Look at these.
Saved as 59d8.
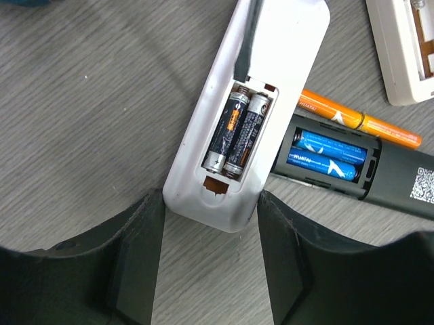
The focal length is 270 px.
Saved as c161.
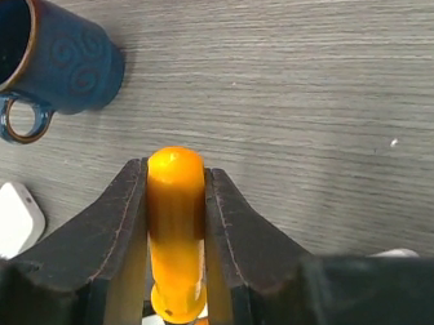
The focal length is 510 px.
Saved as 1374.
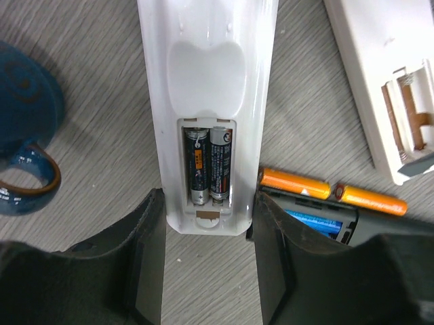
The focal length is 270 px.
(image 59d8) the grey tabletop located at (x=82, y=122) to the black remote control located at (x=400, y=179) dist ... 0.186 meters
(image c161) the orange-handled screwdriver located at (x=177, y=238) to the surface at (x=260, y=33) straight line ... 0.171 meters
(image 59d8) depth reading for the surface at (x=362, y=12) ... 0.159 meters
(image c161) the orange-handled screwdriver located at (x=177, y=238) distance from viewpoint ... 0.135 meters
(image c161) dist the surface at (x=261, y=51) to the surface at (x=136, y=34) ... 0.097 meters
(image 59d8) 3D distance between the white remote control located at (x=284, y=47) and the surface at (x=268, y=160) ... 0.056 meters
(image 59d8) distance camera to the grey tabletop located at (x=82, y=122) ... 0.143 meters
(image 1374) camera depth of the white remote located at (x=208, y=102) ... 0.105 meters
